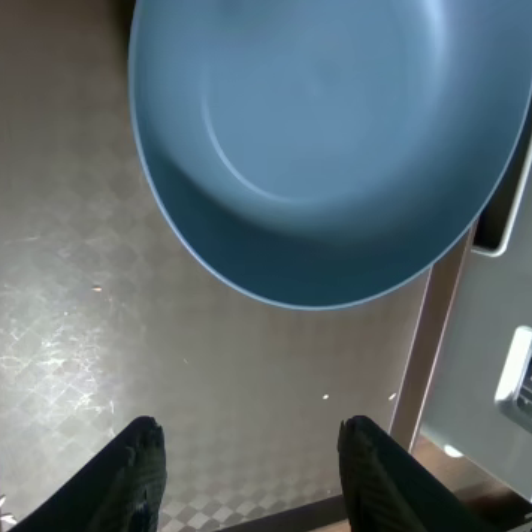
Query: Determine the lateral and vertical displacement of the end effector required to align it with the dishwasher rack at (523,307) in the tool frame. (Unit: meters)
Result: 0.171 meters to the right; 0.079 meters down.
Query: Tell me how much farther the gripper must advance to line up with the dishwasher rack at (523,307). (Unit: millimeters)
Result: 186 millimeters.
